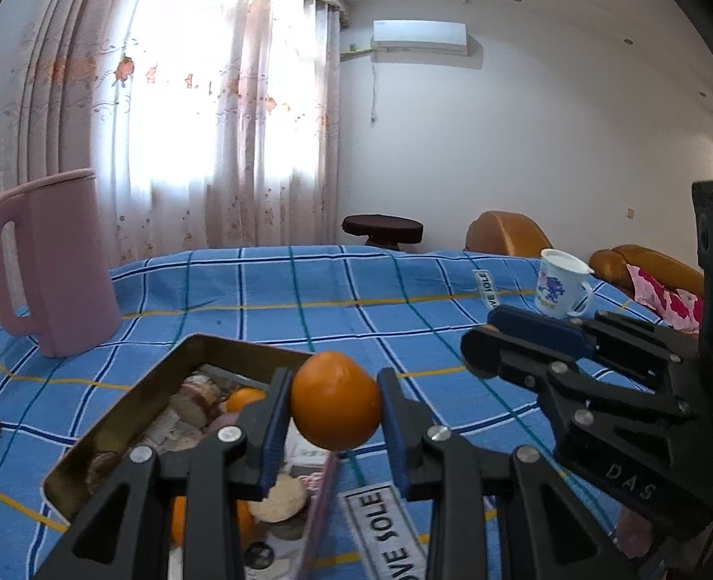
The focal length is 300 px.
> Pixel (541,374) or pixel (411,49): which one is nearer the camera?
Going with pixel (541,374).
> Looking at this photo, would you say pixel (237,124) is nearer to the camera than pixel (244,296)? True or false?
false
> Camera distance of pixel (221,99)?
The depth is 42.8in.
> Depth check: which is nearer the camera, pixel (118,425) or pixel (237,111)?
Going with pixel (118,425).
